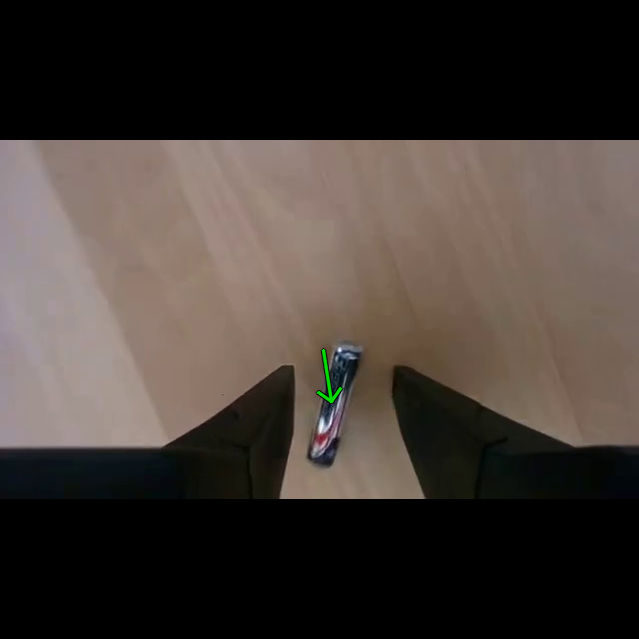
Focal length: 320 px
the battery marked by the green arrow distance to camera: 0.112 m.
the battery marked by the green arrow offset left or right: Left by 0.007 m.
